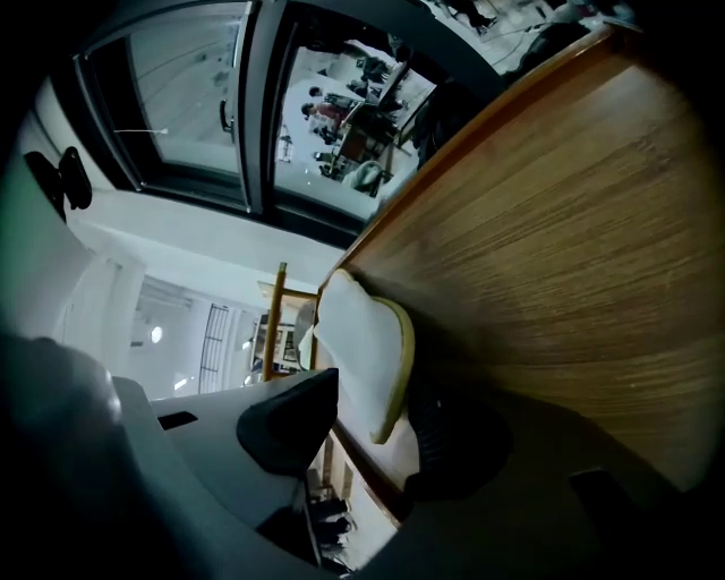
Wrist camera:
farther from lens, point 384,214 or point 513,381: Point 384,214
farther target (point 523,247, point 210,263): Point 210,263
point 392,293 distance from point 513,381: 11.9cm
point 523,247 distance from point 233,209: 105.9cm
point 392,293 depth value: 16.3cm
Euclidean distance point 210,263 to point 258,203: 42.1cm
